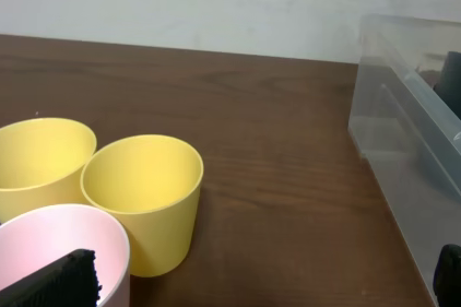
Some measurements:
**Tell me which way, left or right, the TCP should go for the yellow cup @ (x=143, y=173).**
For alignment with the yellow cup @ (x=143, y=173), the direction of travel is left.

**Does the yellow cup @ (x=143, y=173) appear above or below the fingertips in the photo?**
In the photo, the yellow cup @ (x=143, y=173) is above the fingertips.

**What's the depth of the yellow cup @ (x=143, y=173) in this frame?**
The picture puts the yellow cup @ (x=143, y=173) at a depth of 27.4 centimetres.

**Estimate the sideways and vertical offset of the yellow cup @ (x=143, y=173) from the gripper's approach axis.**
Aligning the claw with the yellow cup @ (x=143, y=173) in the tool frame takes 8.9 centimetres to the left and 7.1 centimetres down.

